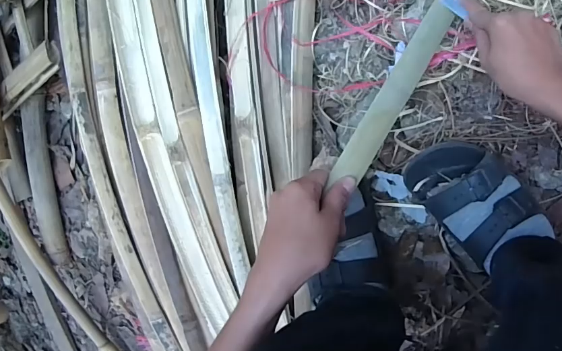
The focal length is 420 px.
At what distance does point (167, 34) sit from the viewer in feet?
1.638

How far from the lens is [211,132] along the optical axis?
51.6cm

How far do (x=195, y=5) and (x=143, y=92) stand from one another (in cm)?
12.9

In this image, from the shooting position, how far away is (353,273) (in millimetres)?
473

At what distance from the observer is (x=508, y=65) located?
331 millimetres

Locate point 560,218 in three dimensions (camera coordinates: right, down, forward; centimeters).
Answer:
(34.5, 5.9, 43.2)

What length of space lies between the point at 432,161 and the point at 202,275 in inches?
13.50

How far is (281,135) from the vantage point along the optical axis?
52.0 centimetres

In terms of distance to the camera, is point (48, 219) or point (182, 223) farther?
point (48, 219)

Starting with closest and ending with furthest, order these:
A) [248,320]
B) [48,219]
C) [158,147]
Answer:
[248,320] → [158,147] → [48,219]

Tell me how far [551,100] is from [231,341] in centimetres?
35.5

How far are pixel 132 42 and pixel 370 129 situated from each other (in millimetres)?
332

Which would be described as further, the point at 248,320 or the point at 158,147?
the point at 158,147

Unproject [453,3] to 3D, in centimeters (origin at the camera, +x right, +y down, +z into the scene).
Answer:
(18.7, -19.6, 40.9)

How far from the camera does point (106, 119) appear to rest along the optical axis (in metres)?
0.539

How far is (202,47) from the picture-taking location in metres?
0.491

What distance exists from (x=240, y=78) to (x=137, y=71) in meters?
0.143

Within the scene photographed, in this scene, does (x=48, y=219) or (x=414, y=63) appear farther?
(x=48, y=219)

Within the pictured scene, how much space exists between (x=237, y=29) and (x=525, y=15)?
33.5 cm

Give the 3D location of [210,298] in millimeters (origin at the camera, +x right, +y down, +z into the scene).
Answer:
(-105, 172, 569)

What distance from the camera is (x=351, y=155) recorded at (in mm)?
409

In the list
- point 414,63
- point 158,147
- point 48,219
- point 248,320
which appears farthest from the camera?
point 48,219

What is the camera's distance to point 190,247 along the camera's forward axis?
1.830ft
